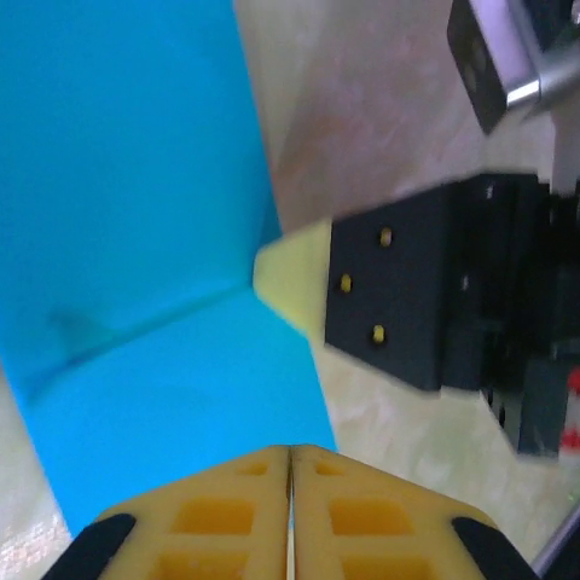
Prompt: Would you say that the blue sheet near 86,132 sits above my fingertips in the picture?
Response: yes

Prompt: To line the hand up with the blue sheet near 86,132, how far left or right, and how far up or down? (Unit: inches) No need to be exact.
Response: left: 2 / up: 2

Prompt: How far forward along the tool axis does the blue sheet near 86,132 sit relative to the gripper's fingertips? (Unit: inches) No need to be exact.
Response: 3

